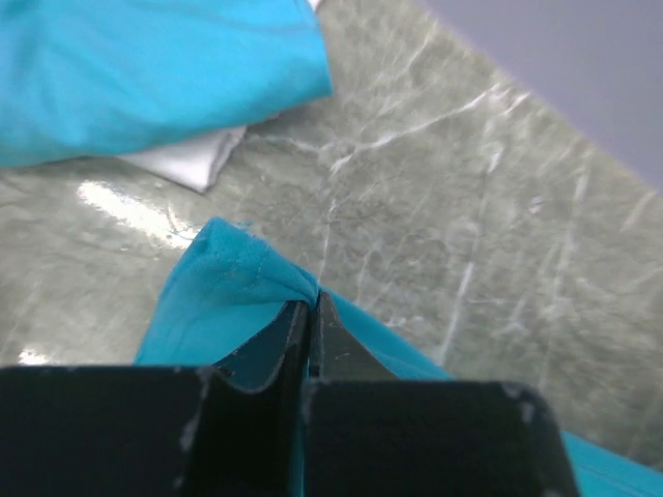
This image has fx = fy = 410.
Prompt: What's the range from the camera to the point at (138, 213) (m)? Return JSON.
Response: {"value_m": 0.265}

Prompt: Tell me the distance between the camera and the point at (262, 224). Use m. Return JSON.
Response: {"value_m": 0.290}

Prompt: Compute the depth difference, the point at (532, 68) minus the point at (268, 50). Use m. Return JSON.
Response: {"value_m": 0.136}

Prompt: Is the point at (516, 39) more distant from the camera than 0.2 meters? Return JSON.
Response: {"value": true}

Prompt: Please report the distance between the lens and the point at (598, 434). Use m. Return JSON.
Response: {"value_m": 0.382}

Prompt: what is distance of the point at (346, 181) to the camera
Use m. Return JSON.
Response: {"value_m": 0.310}

